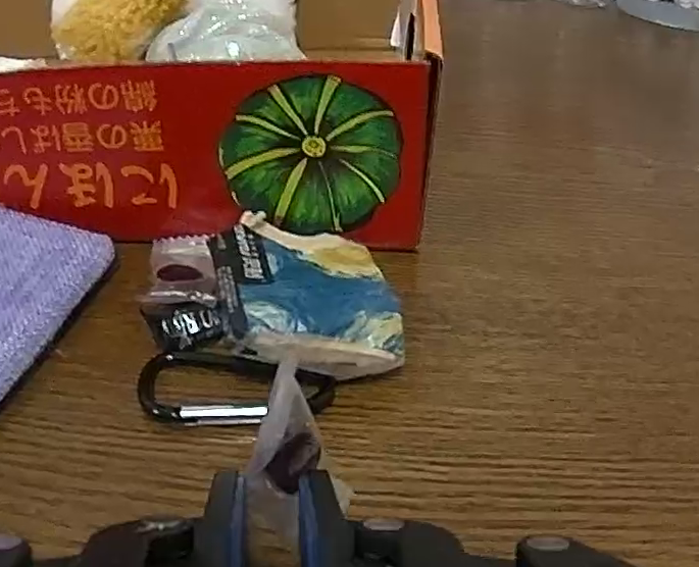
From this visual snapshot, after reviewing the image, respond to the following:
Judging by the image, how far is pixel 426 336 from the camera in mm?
236

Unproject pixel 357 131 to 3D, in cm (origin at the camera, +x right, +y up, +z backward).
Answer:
(0.3, 4.9, -24.0)

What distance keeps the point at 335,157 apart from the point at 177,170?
0.054 m

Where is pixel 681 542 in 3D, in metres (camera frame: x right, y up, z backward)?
(0.086, -0.064, -0.172)

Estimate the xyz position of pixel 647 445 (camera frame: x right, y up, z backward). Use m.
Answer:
(0.085, -0.044, -0.199)

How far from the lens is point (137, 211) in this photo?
263 millimetres

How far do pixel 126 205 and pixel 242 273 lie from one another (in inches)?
2.98

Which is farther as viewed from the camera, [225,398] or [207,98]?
[207,98]

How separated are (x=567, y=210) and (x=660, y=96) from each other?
6.84 inches

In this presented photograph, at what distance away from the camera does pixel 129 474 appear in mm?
187

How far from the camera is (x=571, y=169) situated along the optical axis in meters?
0.332

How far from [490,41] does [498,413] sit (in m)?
0.343

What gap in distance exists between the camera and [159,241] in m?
0.270

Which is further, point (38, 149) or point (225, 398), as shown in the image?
point (38, 149)

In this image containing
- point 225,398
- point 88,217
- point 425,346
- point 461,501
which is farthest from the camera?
point 88,217

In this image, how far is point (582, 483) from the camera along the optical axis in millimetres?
188

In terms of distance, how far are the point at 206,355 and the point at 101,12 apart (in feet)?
0.770

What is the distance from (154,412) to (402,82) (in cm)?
12.4

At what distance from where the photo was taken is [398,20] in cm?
43.3

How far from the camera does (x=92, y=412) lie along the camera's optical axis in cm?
20.5

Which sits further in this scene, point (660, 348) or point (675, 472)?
point (660, 348)

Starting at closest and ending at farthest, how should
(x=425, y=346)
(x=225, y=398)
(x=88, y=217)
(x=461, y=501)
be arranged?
1. (x=461, y=501)
2. (x=225, y=398)
3. (x=425, y=346)
4. (x=88, y=217)

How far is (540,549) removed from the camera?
0.294 ft
